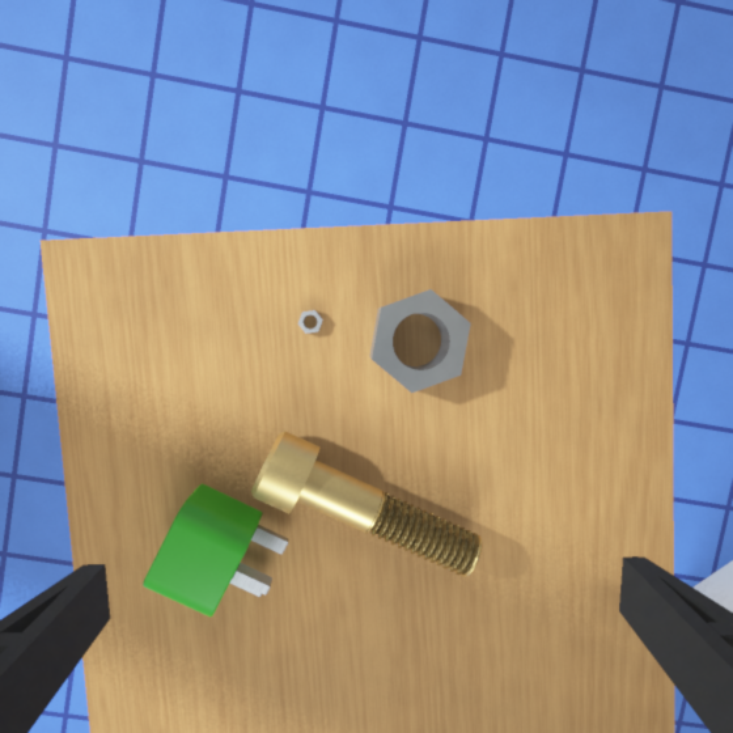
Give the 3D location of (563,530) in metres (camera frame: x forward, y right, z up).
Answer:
(0.253, 0.094, -0.079)

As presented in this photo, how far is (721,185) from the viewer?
0.799 feet

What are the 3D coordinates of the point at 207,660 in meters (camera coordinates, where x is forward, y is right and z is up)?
(0.251, -0.075, -0.139)

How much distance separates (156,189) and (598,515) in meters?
0.253

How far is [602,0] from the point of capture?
23.5 centimetres

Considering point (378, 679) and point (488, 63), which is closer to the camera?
point (488, 63)

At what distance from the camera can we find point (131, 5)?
0.745 feet

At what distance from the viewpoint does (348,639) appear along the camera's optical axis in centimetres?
25.3

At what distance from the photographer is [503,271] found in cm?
24.2

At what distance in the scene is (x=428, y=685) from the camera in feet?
0.842

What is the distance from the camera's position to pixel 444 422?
0.247 metres

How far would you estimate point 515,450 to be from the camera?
24.9cm

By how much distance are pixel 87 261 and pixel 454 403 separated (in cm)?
17.7

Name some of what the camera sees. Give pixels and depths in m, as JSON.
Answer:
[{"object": "bolt", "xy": [360, 505], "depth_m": 0.223}, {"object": "nut", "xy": [445, 354], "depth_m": 0.226}, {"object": "plug", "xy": [211, 551], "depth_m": 0.210}]

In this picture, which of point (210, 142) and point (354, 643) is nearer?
point (210, 142)

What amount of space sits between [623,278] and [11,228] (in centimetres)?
27.5

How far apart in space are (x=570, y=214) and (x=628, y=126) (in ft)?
0.154
